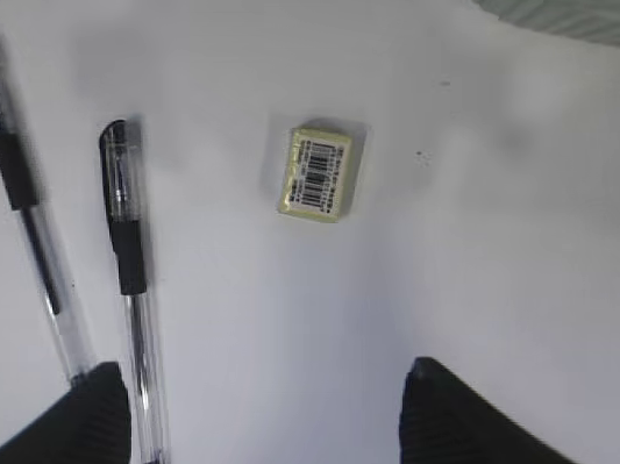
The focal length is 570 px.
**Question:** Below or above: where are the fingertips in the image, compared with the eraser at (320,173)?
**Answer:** below

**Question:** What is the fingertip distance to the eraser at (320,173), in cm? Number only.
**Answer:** 10.0

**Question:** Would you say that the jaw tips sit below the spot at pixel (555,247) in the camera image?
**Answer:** yes

